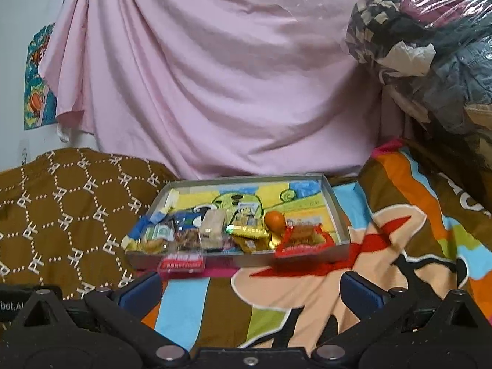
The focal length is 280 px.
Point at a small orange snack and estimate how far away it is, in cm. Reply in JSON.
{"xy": [275, 221], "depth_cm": 43.4}
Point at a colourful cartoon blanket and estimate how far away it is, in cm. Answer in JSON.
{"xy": [414, 225], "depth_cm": 36.7}
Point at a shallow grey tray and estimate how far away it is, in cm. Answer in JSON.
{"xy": [220, 258], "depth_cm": 39.4}
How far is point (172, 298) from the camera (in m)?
0.36
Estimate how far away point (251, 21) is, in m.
0.59
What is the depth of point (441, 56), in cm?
32.5
